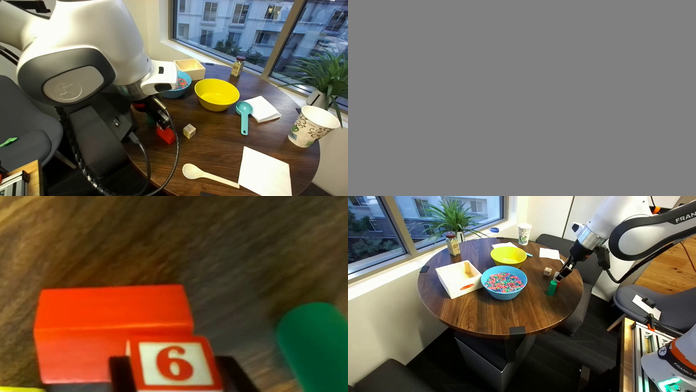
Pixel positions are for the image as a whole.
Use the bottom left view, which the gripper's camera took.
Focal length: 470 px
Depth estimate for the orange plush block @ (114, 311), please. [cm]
It's about 17.7 cm away.
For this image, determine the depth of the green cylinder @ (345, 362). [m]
It's roughly 0.184 m from the lens.
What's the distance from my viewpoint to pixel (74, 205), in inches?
About 6.9 in from the camera.
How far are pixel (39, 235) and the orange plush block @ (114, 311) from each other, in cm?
Straight line: 4.1 cm.
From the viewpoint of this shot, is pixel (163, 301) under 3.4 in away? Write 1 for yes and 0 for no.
0
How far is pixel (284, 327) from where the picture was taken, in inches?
That's 8.4 in.
